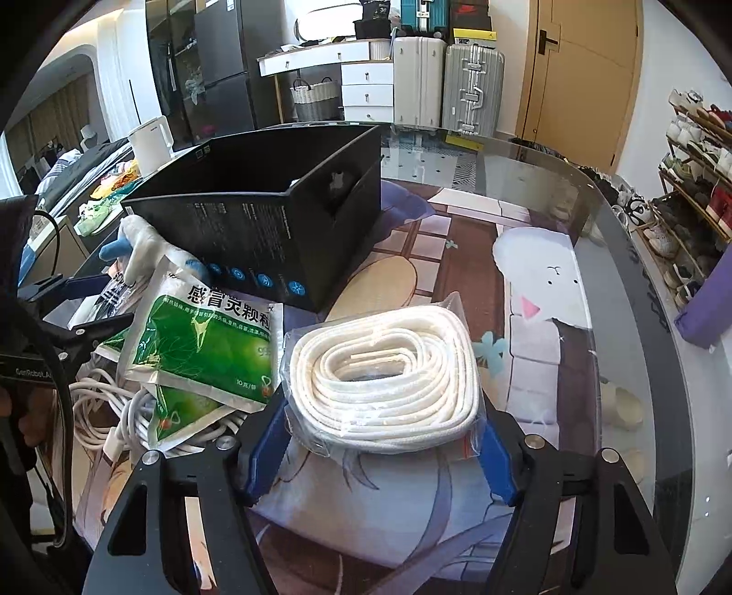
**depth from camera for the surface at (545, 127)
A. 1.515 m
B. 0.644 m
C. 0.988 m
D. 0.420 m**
A.

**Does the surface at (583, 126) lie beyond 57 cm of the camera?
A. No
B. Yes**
B.

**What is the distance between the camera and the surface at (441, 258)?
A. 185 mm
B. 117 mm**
A.

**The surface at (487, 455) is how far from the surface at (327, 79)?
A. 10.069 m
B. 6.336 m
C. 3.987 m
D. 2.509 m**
D.

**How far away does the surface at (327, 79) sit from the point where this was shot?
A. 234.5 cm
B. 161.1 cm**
B.

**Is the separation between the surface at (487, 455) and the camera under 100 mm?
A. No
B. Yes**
B.

